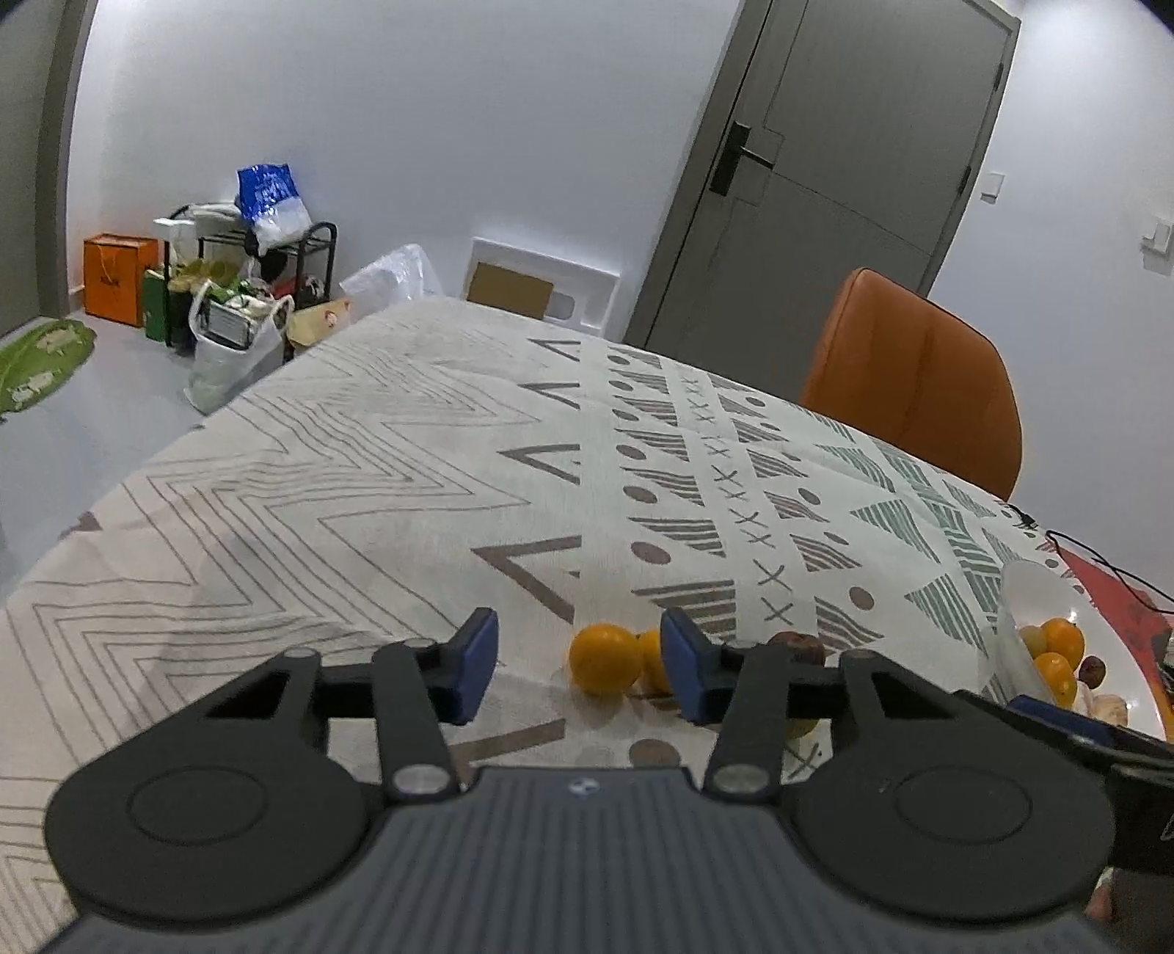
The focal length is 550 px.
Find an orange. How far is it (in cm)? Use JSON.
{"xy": [605, 660], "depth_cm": 17.3}
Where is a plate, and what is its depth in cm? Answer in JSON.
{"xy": [1037, 594], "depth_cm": 29.1}
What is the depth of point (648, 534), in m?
0.249
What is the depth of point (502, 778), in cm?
5.9
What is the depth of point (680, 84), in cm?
121.3
